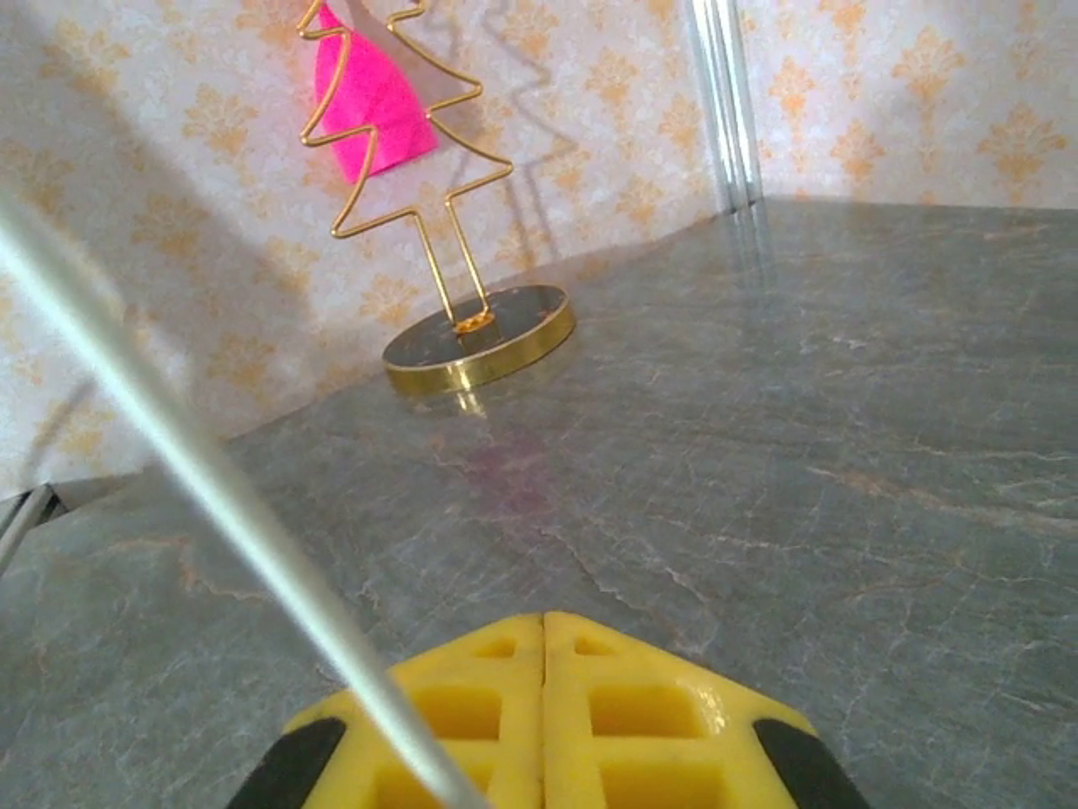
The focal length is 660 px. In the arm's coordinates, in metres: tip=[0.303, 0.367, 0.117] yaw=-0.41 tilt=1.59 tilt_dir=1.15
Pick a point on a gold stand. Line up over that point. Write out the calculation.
Gold stand: pixel (462, 349)
Going straight down, the gripper lands: below the picture
Offset right in the picture ≈ -0.084 m
Offset up in the picture ≈ 0.377 m
Picture right, in the arm's axes = (cos(yaw), sin(yaw)) = (cos(-0.41), sin(-0.41)) = (0.917, -0.399)
Picture up, in the arm's axes = (-sin(yaw), cos(yaw)) = (0.399, 0.917)
Move = offset right × picture right + offset up × picture up = -0.084 × (0.917, -0.399) + 0.377 × (0.399, 0.917) = (0.073, 0.379) m
Goal = tip + move = (0.303, 0.367) + (0.073, 0.379) = (0.376, 0.746) m
Length of the move = √(0.073² + 0.379²) = 0.386 m
Lined up already (within 0.02 m)? 0.386 ≥ 0.02, so no
